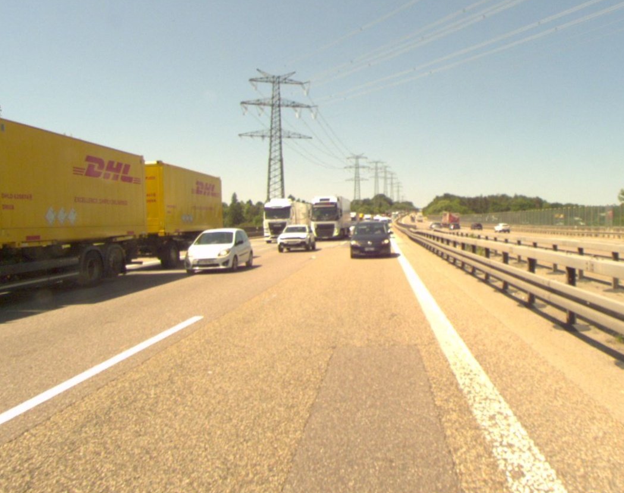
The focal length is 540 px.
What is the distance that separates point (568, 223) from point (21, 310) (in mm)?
67839

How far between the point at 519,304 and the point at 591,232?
177 ft

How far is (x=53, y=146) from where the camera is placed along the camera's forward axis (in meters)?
13.8

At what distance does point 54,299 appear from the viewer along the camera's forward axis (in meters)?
14.1

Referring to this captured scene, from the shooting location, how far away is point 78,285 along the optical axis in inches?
596

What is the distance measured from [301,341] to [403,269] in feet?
36.9

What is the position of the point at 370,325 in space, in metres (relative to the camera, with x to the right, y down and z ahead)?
(1.01, 1.27, 8.74)

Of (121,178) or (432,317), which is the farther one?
(121,178)

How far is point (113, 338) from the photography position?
8799 mm

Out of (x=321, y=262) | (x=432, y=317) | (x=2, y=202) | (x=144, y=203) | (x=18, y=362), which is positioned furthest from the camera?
(x=321, y=262)

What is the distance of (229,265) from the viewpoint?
18.2 meters

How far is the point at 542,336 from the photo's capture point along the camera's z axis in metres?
7.40

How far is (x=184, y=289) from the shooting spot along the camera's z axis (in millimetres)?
15020

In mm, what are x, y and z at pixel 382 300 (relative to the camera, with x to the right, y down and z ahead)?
(1578, 1135, 11412)

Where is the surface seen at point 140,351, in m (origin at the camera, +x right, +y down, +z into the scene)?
(-2.25, 1.42, 7.75)

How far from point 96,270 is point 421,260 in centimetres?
1222

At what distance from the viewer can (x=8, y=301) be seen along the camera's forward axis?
14241mm

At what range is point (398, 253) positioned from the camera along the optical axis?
2696cm

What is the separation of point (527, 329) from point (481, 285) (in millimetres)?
5268

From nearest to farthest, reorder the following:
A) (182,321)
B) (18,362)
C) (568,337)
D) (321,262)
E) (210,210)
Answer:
(568,337), (18,362), (182,321), (321,262), (210,210)

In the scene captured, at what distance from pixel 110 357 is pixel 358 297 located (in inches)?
228

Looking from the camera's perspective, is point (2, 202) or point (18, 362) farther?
point (2, 202)

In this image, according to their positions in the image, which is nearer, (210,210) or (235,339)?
(235,339)
